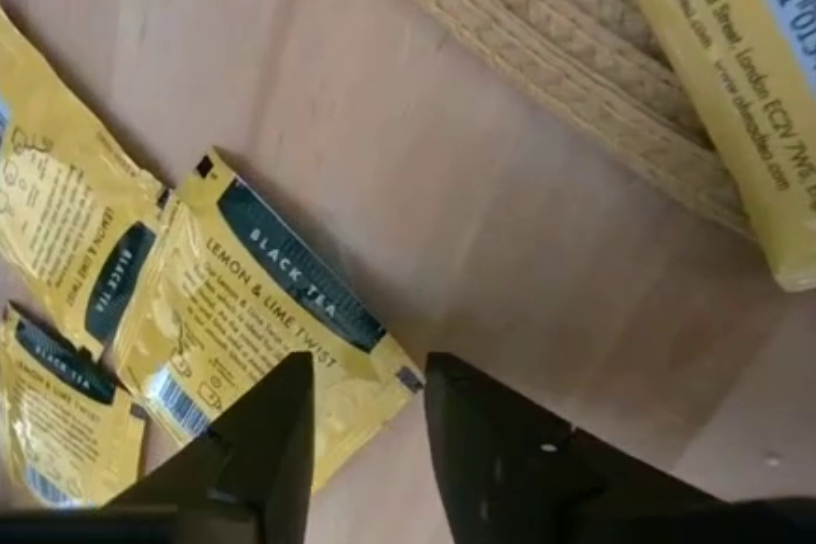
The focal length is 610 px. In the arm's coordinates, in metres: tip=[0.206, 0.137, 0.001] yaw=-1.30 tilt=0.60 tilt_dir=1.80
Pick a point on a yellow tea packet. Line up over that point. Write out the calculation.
Yellow tea packet: pixel (241, 300)
Where the gripper would land: (398, 371)
Error right in the image: about -0.035 m
Error up in the image: about 0.008 m
Image right, in the arm's axes = (cos(yaw), sin(yaw)) = (cos(-1.30), sin(-1.30)) = (0.267, -0.964)
Image up, in the arm's axes = (-sin(yaw), cos(yaw)) = (0.964, 0.267)
Move = error right * image right + error up * image up = -0.035 * (0.267, -0.964) + 0.008 * (0.964, 0.267) = (-0.002, 0.036) m
Target = tip + move = (0.206, 0.137) + (-0.002, 0.036) = (0.204, 0.173) m
Distance to move = sqrt((-0.002)^2 + 0.036^2) = 0.036 m
Lined up to begin with (within 0.02 m)? 0.036 >= 0.02, so no
